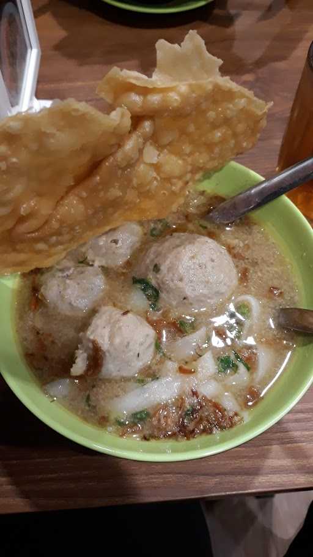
The depth of the meatball at column 189, row 271 is thirty-seven centimetres.
Point column 13, row 262 is at a depth of thirty-five centimetres.
The distance separating the meatball at column 189, row 271 and the chopped green onion at column 148, row 291 is roughly three centimetres.
The estimated depth of the chopped green onion at column 148, row 291 from the camera is thirty-nine centimetres.
